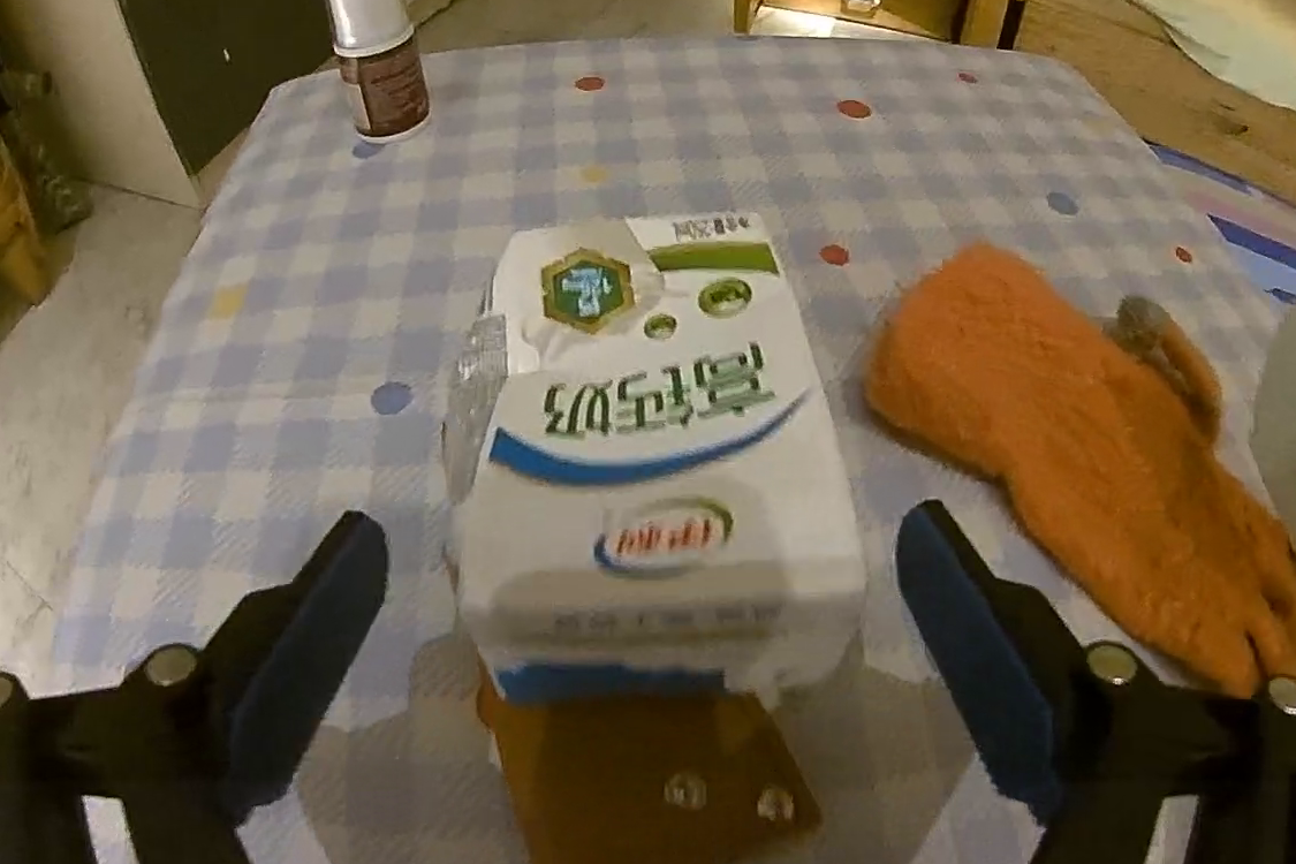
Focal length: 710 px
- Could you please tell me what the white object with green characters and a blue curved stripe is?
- A milk carton
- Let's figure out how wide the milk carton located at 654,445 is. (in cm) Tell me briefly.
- 7.1 centimetres or so.
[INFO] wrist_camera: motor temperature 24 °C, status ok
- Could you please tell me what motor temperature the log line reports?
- The log line reports a motor temperature of 24 °C.
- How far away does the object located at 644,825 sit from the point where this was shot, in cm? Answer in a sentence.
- Its depth is about 10.5 centimetres.
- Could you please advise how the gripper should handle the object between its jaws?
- Grip the sides gently, avoid crushing
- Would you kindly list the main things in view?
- White carton, orange fuzzy glove-like item, bottle, flat brown item, checked tablecloth
